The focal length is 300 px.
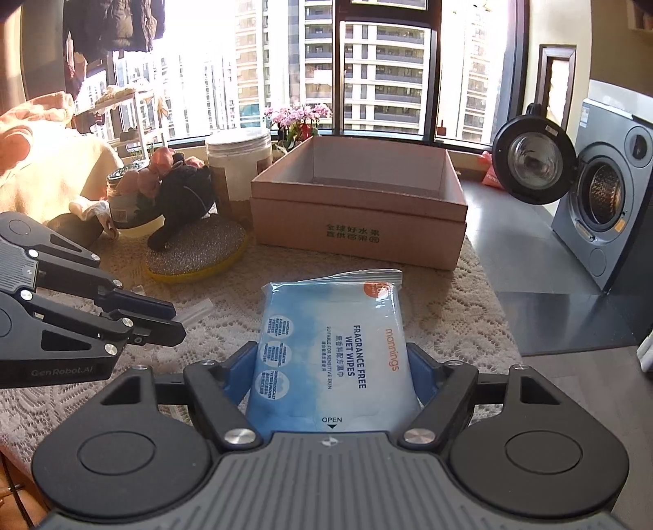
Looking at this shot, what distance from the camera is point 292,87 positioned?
1.866m

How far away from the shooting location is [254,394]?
115mm

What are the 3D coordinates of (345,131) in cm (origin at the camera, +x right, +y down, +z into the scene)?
(10.0, -103.1, 200.8)

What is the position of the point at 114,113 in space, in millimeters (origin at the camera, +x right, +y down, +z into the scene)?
(-1840, -1380, 1804)

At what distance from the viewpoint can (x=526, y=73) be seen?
1.428 m

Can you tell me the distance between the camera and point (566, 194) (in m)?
1.206

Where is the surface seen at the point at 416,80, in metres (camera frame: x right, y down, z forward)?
(0.593, -1.353, 1.725)

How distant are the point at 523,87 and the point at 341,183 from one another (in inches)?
82.42

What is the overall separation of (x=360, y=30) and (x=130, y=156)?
6.770 ft

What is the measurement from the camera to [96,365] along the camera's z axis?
0.100 meters

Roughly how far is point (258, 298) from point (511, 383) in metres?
0.198

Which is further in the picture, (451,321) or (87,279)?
(451,321)

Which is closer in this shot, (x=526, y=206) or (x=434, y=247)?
(x=434, y=247)

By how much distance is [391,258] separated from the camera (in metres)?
0.271

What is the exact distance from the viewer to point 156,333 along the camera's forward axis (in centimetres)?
15.7

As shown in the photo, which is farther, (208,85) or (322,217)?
(208,85)

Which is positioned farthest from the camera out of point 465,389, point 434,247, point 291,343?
point 434,247

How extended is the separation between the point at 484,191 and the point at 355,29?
1408mm

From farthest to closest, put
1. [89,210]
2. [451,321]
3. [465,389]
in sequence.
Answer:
[89,210], [451,321], [465,389]

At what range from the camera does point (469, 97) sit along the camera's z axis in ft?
5.705

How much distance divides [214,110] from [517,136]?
2.081 m

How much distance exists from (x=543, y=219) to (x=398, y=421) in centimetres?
194.3

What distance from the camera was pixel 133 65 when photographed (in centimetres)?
164.9
